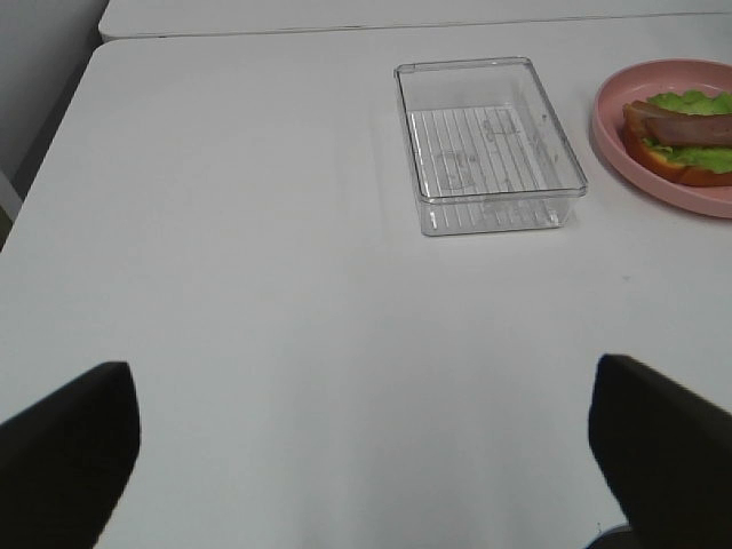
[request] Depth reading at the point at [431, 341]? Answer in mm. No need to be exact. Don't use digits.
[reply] Four hundred five millimetres
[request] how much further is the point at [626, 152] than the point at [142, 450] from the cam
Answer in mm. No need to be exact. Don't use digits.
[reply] One hundred seventy-three millimetres
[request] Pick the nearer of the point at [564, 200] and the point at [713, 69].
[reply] The point at [564, 200]
